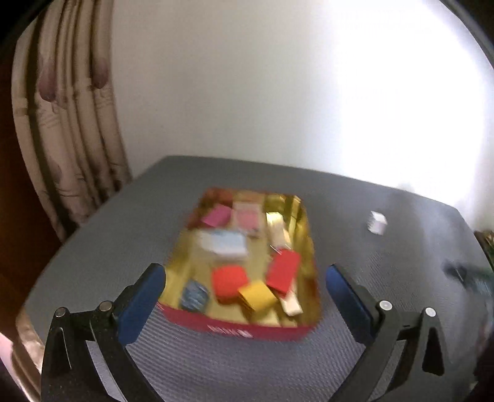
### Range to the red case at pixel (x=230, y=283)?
Approximately 23.7 cm.

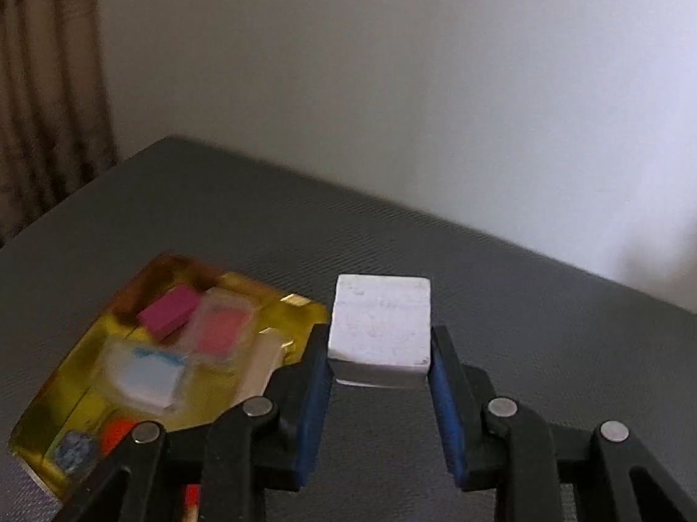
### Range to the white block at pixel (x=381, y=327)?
Approximately 11.5 cm.

